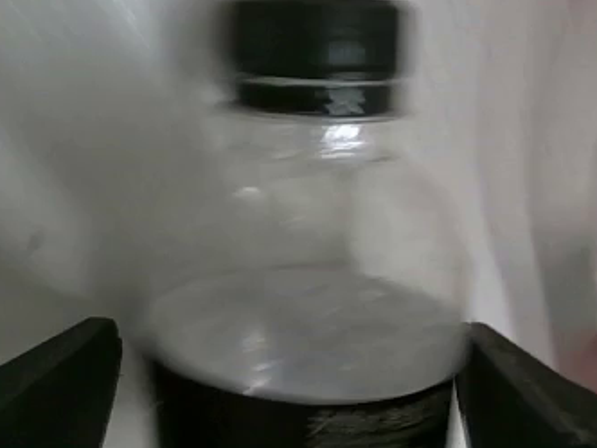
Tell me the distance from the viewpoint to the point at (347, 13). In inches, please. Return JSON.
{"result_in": 4.5}
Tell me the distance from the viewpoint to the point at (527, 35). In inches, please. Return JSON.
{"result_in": 6.2}
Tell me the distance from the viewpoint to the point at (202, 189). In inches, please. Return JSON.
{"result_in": 5.9}
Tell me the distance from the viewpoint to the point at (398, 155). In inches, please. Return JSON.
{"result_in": 6.4}
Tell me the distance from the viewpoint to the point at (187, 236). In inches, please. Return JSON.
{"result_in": 6.1}
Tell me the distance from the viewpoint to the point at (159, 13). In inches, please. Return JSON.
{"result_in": 5.1}
